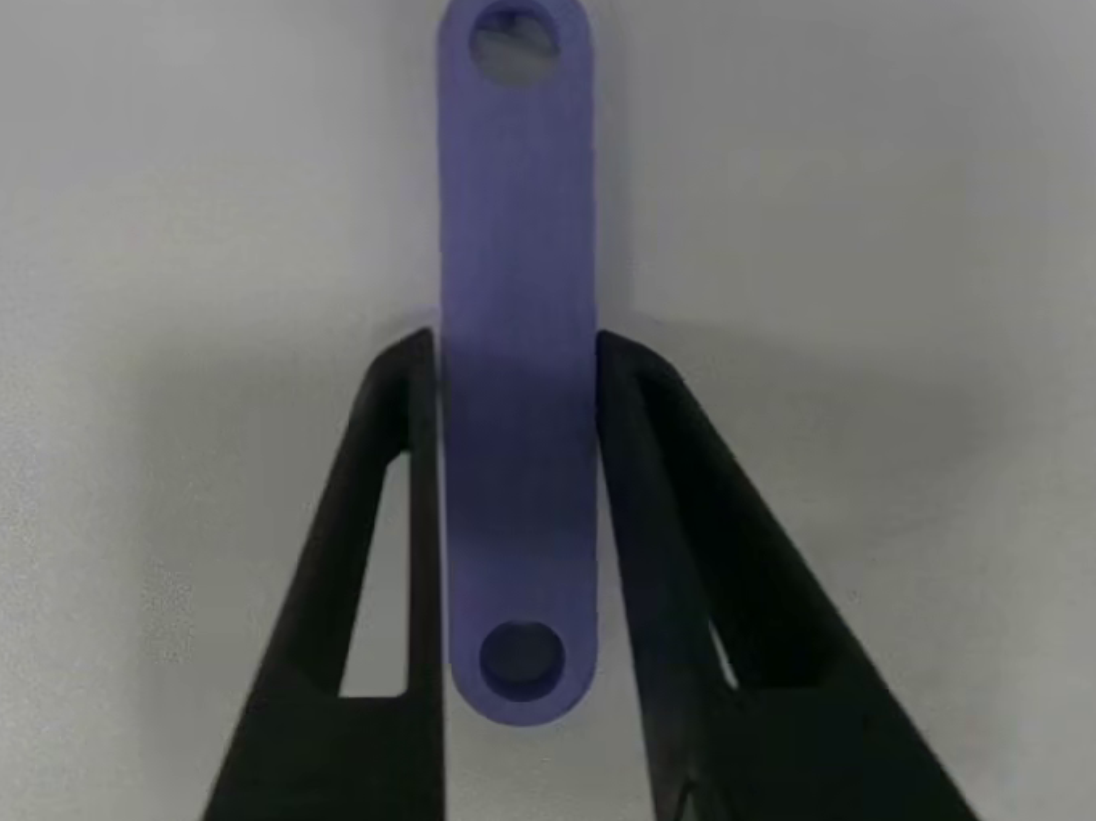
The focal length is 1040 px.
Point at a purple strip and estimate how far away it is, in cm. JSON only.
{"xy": [511, 124], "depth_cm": 11.4}
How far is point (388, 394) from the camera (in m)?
0.11
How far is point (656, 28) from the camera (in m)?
0.13
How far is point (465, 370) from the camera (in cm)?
11.7
